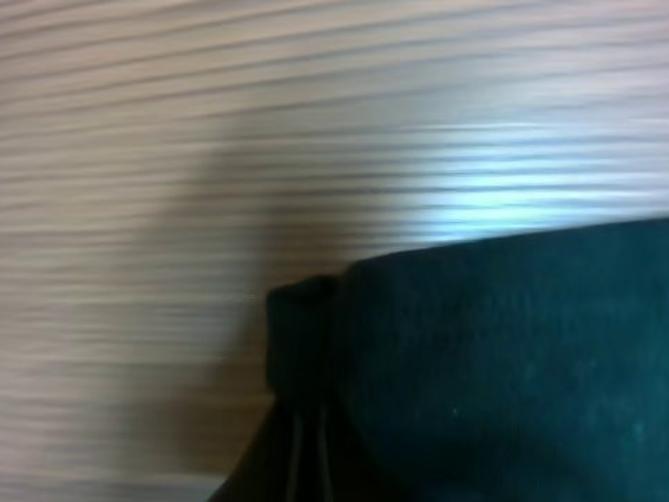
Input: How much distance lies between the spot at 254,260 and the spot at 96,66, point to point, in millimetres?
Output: 64 mm
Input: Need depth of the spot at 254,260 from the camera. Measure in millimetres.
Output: 106 mm
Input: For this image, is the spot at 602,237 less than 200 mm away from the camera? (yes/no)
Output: yes
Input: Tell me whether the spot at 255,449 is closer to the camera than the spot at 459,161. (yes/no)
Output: yes
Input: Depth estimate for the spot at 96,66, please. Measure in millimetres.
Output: 111 mm
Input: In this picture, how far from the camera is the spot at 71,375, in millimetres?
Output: 108 mm
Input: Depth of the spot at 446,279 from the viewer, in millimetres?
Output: 96 mm
